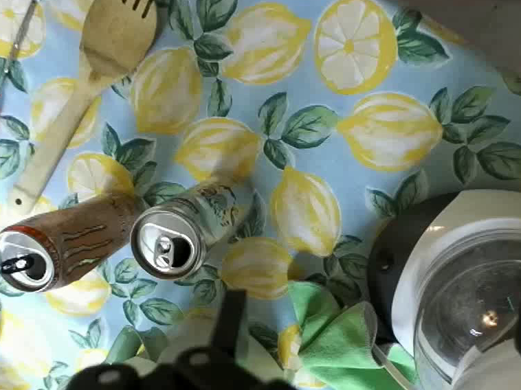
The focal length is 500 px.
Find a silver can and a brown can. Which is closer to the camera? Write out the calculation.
Silver can: at (194, 225), depth ≈ 36.1 cm
Brown can: at (86, 236), depth ≈ 43.3 cm
Comparison: 36.1 < 43.3
Closer: silver can
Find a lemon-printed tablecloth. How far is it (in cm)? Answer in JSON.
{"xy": [308, 85], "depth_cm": 46.1}
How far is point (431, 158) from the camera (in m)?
0.462
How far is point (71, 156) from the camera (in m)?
0.527
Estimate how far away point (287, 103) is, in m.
0.470
